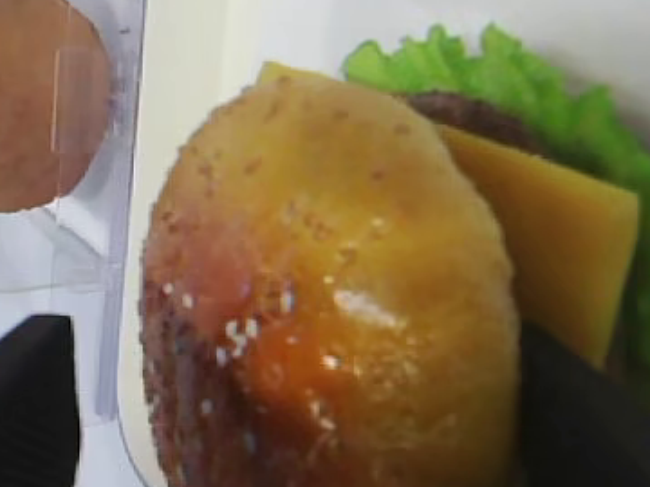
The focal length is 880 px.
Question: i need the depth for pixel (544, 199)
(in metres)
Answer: That's 0.125 m.

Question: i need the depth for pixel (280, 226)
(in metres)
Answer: Its depth is about 0.105 m.

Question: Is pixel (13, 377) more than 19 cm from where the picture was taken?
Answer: No.

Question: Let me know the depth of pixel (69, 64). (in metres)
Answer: I'd estimate 0.316 m.

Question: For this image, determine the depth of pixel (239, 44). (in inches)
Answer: 10.7 in, roughly.

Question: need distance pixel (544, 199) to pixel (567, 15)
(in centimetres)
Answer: Straight line: 6.3 cm.

